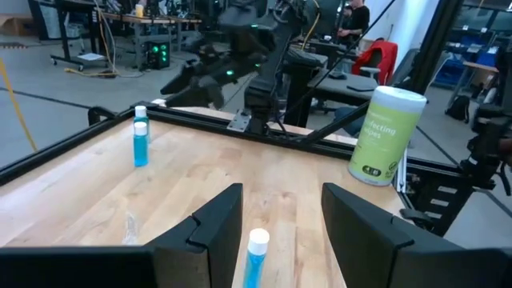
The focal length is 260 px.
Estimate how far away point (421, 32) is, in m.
4.892
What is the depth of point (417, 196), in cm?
71.5
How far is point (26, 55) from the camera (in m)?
4.407
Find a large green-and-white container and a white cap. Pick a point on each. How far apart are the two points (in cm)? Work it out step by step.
Large green-and-white container: pixel (397, 104), depth ≈ 53.2 cm
White cap: pixel (258, 235), depth ≈ 29.7 cm
Gap across the image ≈ 34.3 cm
Depth gap = 53.2 − 29.7 = 23.5 cm
Total distance = √(gap across the image² + depth gap²) = √(34.3² + 23.5²) = 41.6 cm
